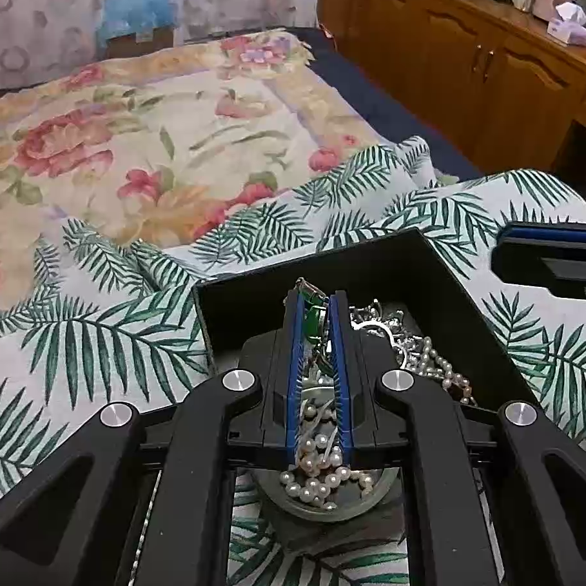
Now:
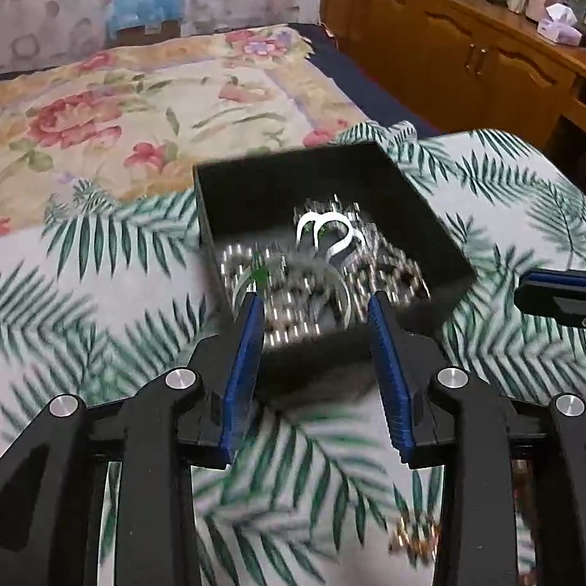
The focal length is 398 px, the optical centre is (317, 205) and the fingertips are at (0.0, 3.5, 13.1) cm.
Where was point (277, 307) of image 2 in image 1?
[309, 451]
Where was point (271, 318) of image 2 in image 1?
[303, 465]
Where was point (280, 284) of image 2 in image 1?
[309, 417]
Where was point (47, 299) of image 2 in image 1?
[39, 431]
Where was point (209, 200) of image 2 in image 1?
[208, 319]
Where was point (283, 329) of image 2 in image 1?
[317, 475]
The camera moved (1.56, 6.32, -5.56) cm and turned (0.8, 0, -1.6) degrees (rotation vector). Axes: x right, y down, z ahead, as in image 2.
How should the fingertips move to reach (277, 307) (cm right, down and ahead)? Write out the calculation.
Same point in image 1: (309, 451)
Lens distortion: too large to triangulate
Depth ≈ 21.8 cm
Right of the camera ≈ -2.3 cm
Down from the camera ≈ 5.7 cm
From the fingertips = (right, down, depth) - fingertips = (-2.3, 5.7, 21.8) - (0.0, 3.5, 13.1) = (-2.3, 2.2, 8.7) cm
Between the fingers? no
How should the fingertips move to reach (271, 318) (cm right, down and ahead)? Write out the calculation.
Same point in image 1: (303, 465)
Lens distortion: too large to triangulate
Depth ≈ 21.2 cm
Right of the camera ≈ -2.6 cm
Down from the camera ≈ 6.3 cm
From the fingertips = (right, down, depth) - fingertips = (-2.6, 6.3, 21.2) - (0.0, 3.5, 13.1) = (-2.6, 2.8, 8.1) cm
Between the fingers? no
